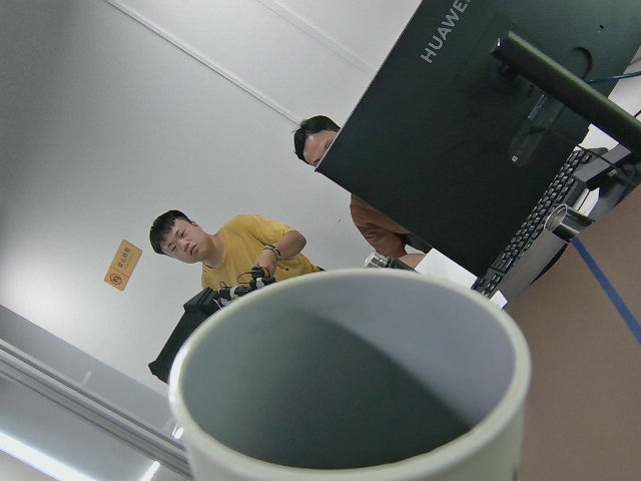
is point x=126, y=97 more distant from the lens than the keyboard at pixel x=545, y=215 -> yes
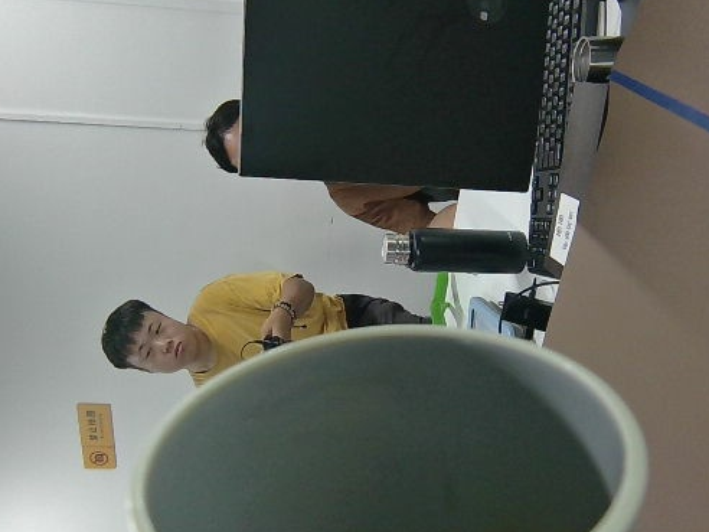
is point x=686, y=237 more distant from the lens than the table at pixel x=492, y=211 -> no
